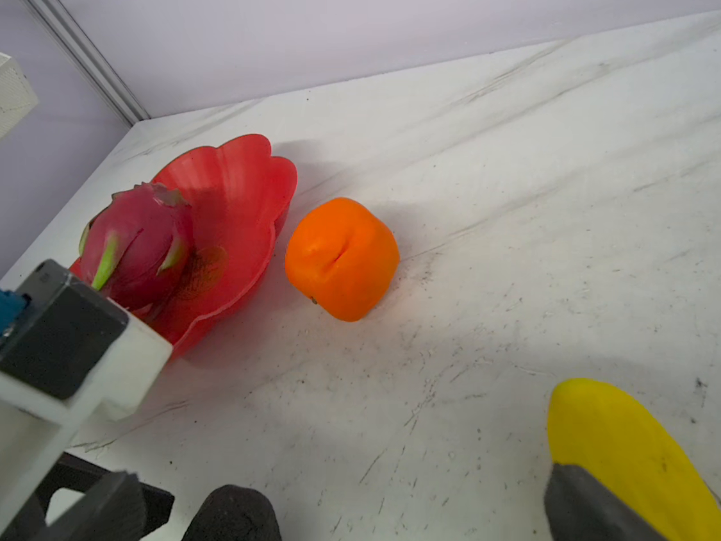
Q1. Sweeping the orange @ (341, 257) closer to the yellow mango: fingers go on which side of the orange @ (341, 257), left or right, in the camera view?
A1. left

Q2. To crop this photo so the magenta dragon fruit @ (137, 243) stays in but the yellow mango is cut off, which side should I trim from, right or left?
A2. right

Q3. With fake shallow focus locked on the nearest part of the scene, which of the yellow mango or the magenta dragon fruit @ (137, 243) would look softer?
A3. the magenta dragon fruit

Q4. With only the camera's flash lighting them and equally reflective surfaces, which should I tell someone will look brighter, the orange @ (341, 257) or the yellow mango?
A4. the yellow mango

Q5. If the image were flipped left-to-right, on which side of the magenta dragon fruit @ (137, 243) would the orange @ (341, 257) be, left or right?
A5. left

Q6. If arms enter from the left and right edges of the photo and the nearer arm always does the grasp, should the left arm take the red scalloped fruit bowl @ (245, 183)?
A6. yes

